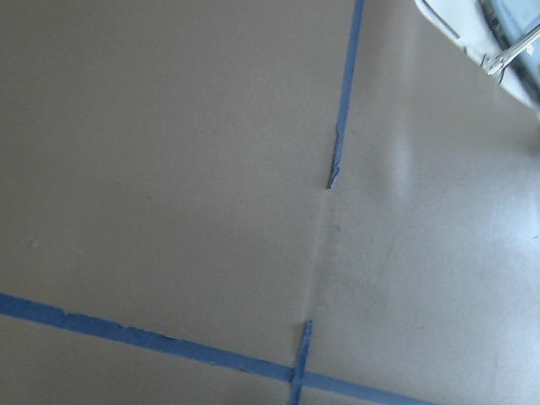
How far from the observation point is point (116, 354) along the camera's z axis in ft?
0.86

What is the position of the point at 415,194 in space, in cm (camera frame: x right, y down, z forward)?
(15.9, -0.9, 50.8)

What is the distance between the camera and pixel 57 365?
23.9 cm

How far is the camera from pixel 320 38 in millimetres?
442

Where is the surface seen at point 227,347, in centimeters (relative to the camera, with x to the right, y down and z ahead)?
(-2.9, 9.8, 31.4)

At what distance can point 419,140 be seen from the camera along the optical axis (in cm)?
52.4

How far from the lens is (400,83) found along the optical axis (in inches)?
20.31

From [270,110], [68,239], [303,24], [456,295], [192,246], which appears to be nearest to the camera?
[68,239]

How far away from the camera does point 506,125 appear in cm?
62.5

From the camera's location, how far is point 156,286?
0.28 m

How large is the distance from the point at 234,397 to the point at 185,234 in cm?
11.4

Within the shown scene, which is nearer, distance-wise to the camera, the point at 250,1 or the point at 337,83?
the point at 250,1

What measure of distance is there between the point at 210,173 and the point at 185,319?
0.335ft

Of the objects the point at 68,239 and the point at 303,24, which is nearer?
the point at 68,239

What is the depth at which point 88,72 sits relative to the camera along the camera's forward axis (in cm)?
27.9

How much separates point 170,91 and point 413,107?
1.034 feet

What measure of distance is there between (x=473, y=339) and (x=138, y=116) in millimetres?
431

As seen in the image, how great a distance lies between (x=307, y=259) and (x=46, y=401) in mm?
213

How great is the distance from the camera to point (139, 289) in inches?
10.92

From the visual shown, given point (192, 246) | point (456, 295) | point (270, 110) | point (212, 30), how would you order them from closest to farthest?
point (192, 246) → point (212, 30) → point (270, 110) → point (456, 295)

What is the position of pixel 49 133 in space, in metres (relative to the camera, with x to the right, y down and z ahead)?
(-0.124, -0.039, 0.257)

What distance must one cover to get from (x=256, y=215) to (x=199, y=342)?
10.2cm

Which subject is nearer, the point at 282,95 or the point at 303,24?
the point at 282,95
